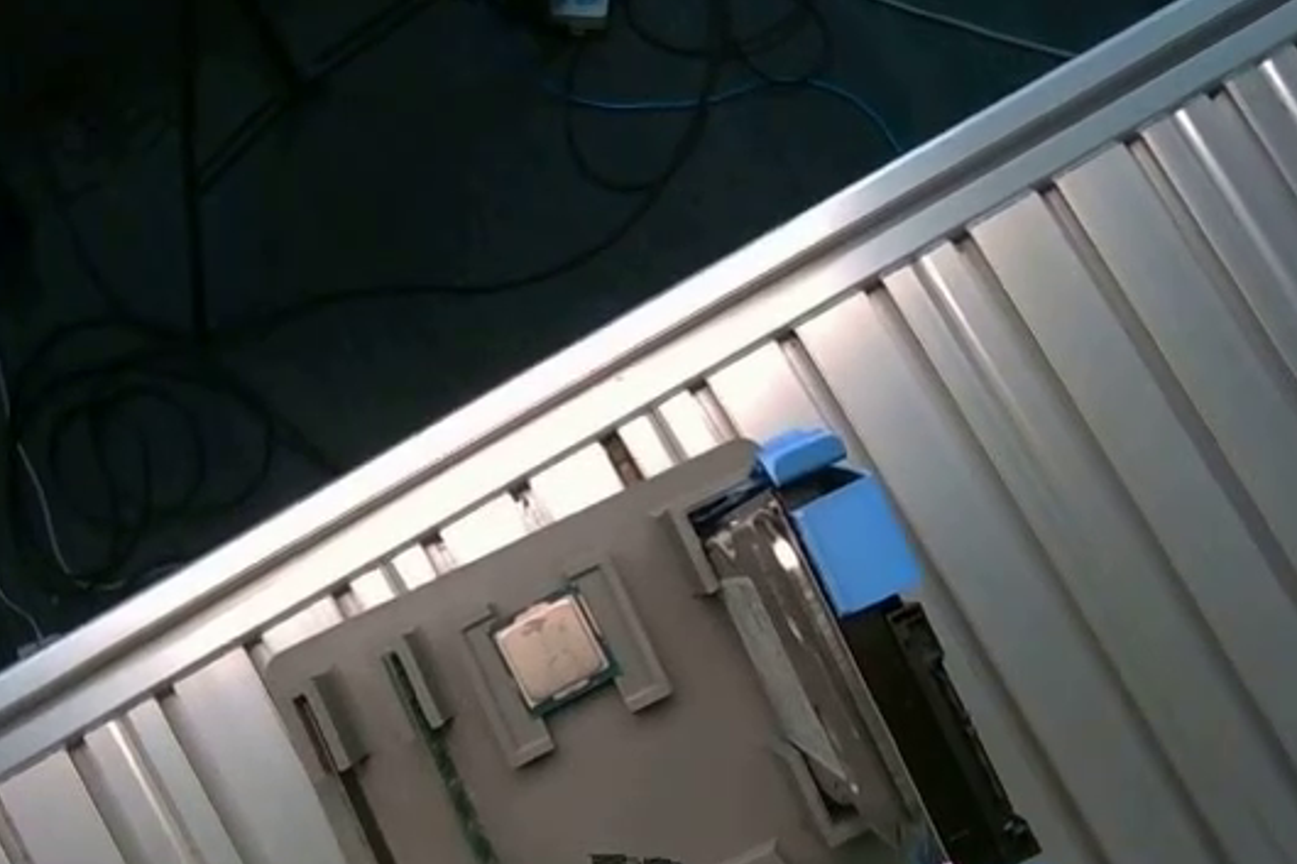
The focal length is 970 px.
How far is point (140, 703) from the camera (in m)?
0.37
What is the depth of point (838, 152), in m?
1.28
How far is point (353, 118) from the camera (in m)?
1.28
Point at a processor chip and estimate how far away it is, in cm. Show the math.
Position in the image: (544, 652)
Edge pixels: (530, 607), (574, 695)
Apparent size = √((574 - 530)² + (695 - 607)²) = 98 px
True size ≈ 3.5 cm
Depth = focal length · true size / apparent size = 970 · 3.5 / 98 = 34.6 cm
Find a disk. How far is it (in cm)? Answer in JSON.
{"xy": [933, 747], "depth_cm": 21.4}
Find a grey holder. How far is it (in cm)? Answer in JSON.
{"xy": [649, 779], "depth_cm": 35.9}
